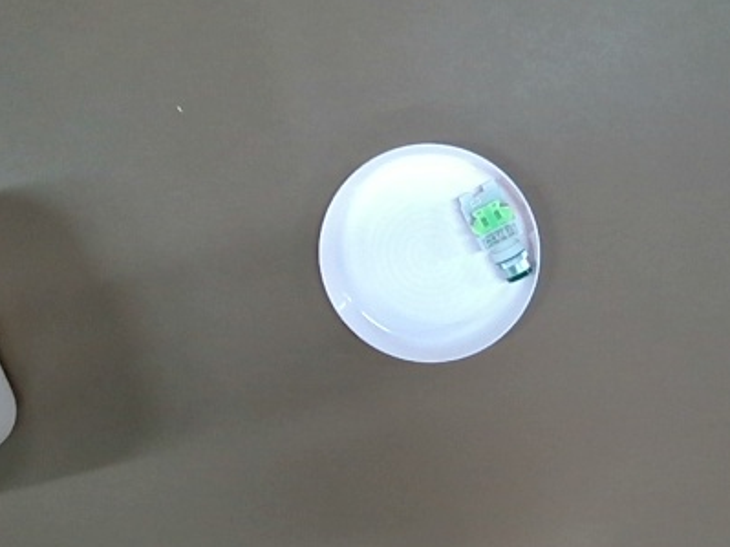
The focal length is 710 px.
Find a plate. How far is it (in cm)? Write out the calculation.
Pixel: (414, 284)
Edges: (319, 253), (538, 253)
Span in the image = 538 − 319 = 219 px
Physical span ≈ 18.3 cm
Distance = focal length × physical span / span in the image = 710 × 18.3 / 219 = 59.3 cm
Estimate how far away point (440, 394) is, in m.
0.642
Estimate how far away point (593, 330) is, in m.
0.628
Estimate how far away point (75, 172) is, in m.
0.582
